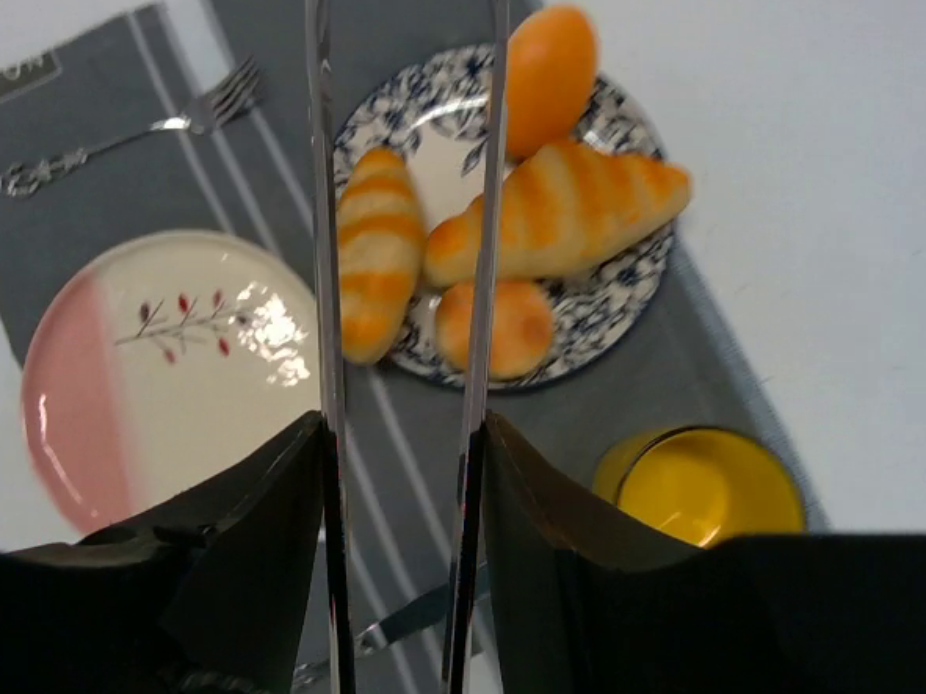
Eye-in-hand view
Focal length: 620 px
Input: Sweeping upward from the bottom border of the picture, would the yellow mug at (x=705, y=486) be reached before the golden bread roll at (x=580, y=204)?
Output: yes
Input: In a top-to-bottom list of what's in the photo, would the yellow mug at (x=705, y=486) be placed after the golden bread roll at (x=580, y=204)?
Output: yes
